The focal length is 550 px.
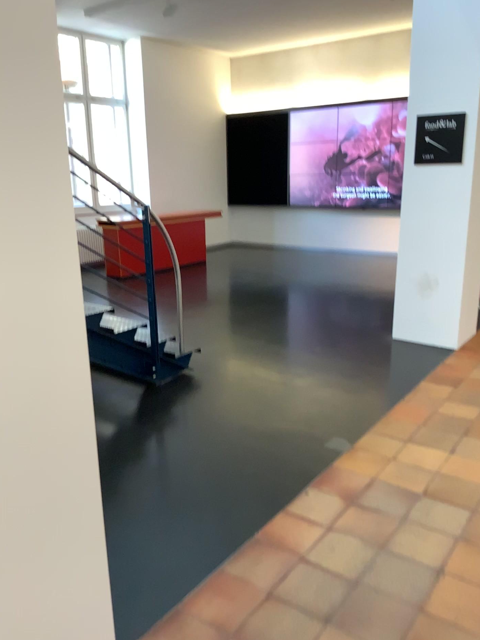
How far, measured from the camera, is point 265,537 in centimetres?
241

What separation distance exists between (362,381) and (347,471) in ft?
4.46

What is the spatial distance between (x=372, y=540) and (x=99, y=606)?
3.93 ft

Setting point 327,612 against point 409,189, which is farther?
point 409,189

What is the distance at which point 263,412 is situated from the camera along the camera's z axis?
144 inches

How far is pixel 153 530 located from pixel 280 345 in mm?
2687

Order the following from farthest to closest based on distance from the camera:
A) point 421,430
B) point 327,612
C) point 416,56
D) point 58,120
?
1. point 416,56
2. point 421,430
3. point 327,612
4. point 58,120

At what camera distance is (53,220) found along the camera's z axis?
1.39 m

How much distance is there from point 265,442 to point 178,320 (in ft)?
4.77

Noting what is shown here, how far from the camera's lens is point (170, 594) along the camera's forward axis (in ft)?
6.84

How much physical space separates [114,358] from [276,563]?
6.69 feet

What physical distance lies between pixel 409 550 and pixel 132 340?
232cm

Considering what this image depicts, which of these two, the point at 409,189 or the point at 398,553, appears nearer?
the point at 398,553

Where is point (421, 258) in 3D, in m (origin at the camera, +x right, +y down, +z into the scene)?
(1.63, -0.55, 4.87)

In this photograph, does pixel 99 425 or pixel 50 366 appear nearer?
pixel 50 366

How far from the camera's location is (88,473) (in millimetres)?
1603

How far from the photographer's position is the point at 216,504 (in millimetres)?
2653

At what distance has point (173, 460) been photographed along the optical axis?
119 inches

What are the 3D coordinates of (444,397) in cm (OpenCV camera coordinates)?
(145, 55, 388)

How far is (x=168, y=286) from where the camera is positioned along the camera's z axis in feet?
13.7

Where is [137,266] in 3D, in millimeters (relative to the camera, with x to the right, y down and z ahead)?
(-685, -359, 3653)

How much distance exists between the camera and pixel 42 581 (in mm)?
1533

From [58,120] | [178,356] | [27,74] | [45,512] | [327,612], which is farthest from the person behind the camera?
[178,356]
